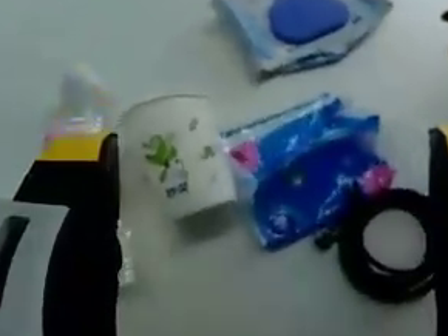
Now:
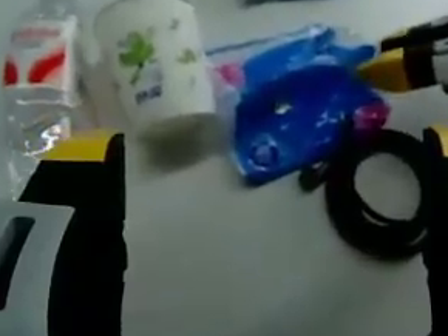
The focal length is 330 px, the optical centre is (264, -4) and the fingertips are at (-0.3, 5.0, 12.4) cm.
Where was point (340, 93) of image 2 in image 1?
[349, 161]
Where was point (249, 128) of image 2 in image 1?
[267, 203]
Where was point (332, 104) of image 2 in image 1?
[342, 172]
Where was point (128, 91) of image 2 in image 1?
[158, 186]
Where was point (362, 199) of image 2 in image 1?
[371, 255]
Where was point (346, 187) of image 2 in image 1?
[357, 245]
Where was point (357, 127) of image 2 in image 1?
[366, 190]
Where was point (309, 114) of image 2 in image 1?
[321, 186]
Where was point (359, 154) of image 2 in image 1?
[368, 214]
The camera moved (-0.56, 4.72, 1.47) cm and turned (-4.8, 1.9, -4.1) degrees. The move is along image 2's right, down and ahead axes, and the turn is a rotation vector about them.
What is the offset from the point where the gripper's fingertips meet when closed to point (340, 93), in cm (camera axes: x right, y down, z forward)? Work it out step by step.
Match in image 1: (349, 161)
Lens distortion: too large to triangulate
Estimated depth ≈ 24.4 cm
Right of the camera ≈ 6.0 cm
Down from the camera ≈ 7.6 cm
From the fingertips = (right, down, depth) - fingertips = (6.0, 7.6, 24.4) - (-0.3, 5.0, 12.4) = (6.3, 2.6, 12.0) cm
Between the fingers? no
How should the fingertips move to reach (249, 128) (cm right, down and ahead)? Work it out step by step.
Match in image 1: (267, 203)
Lens distortion: too large to triangulate
Estimated depth ≈ 20.5 cm
Right of the camera ≈ -1.0 cm
Down from the camera ≈ 8.8 cm
From the fingertips = (right, down, depth) - fingertips = (-1.0, 8.8, 20.5) - (-0.3, 5.0, 12.4) = (-0.7, 3.8, 8.1) cm
Between the fingers? no
